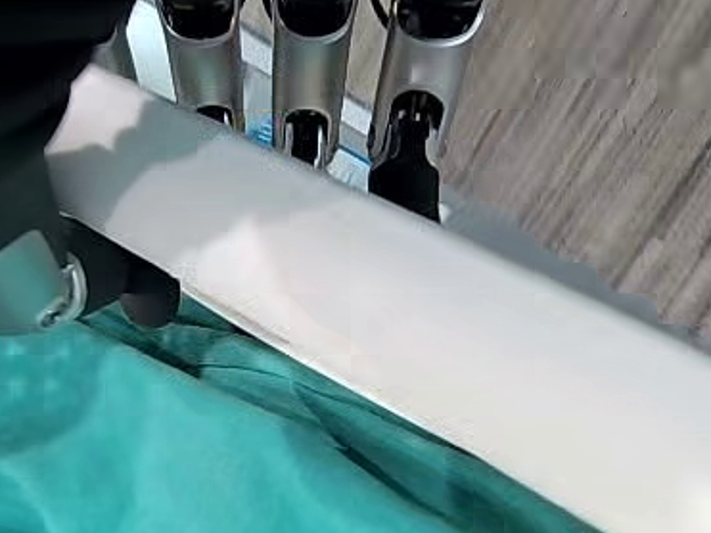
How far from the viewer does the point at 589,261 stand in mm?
879

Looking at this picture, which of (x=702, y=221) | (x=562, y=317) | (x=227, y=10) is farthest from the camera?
(x=702, y=221)

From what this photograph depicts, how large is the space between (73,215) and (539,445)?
75mm

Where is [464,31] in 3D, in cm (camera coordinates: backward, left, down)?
(-11.3, -1.9, -4.1)

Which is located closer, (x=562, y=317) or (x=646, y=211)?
(x=562, y=317)

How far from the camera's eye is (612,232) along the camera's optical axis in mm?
869

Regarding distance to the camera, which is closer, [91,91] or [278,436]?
[91,91]

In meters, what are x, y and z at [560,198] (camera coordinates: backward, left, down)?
(-0.936, -0.289, -0.097)

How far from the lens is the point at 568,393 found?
0.256ft

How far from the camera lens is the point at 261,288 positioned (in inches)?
3.36

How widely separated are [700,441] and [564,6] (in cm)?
109.2

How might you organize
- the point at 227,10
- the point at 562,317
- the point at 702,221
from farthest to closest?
the point at 702,221
the point at 227,10
the point at 562,317

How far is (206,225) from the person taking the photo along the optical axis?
0.086 metres

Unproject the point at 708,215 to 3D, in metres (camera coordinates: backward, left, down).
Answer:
(-0.797, -0.411, -0.059)

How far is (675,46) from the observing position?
0.889 m

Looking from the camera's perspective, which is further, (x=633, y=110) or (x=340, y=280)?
(x=633, y=110)

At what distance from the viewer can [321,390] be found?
132 mm

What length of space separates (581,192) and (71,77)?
0.927 m

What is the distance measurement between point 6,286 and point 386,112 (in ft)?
0.267

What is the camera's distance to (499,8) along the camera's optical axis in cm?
114.7

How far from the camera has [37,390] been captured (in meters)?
0.153
